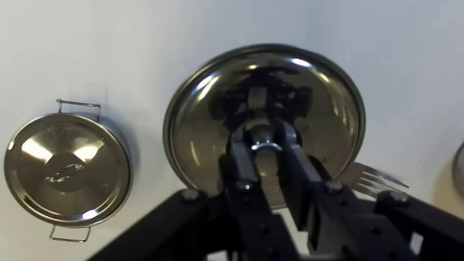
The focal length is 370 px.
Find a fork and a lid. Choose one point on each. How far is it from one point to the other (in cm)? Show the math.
Fork: at (366, 180), depth ~ 35.0 cm
Lid: at (276, 78), depth ~ 18.6 cm
Gap in the image plane ~ 14.0 cm
Depth gap = 35.0 - 18.6 = 16.4 cm
Straight-line distance = sqrt(gap in the image plane**2 + depth gap**2) = sqrt(14.0**2 + 16.4**2) = 21.6 cm
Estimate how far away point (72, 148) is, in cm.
30.9
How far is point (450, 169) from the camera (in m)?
0.35
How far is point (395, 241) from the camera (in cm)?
9.4
